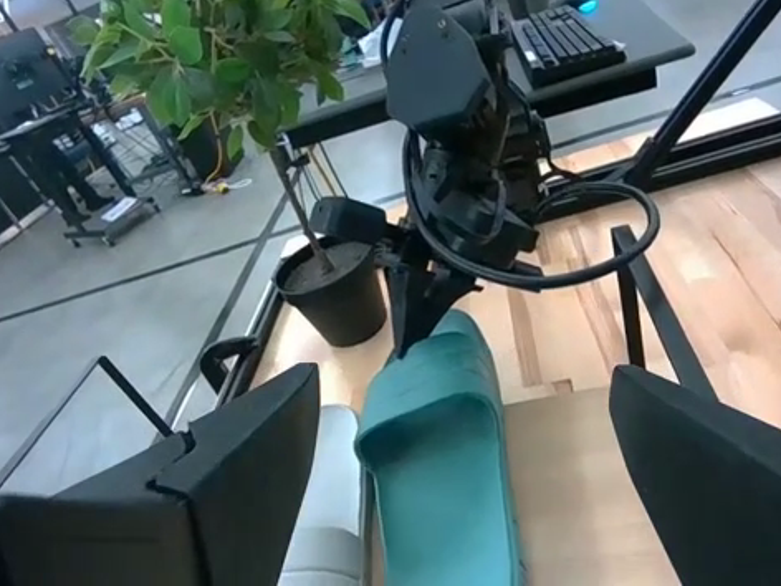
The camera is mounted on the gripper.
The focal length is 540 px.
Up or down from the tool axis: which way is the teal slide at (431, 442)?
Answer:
Down.
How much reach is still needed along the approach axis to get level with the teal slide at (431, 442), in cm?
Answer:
Roughly 22.0 cm.
